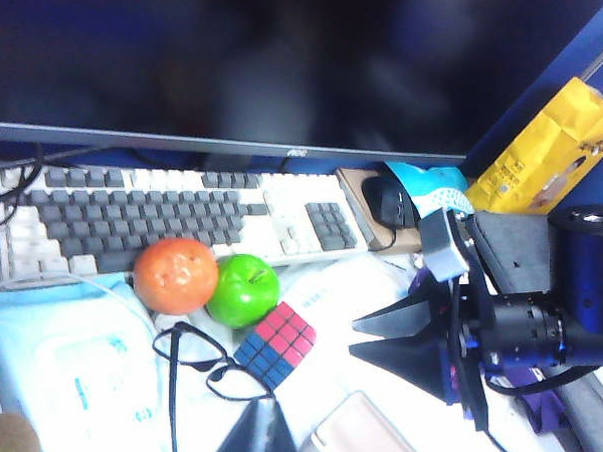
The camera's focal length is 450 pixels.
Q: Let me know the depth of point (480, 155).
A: About 91.1 cm.
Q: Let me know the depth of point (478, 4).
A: About 42.1 cm.
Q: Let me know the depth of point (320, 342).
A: About 54.5 cm.
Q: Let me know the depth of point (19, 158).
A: About 47.4 cm.
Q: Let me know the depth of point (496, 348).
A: About 32.6 cm.
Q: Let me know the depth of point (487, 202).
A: About 84.9 cm.
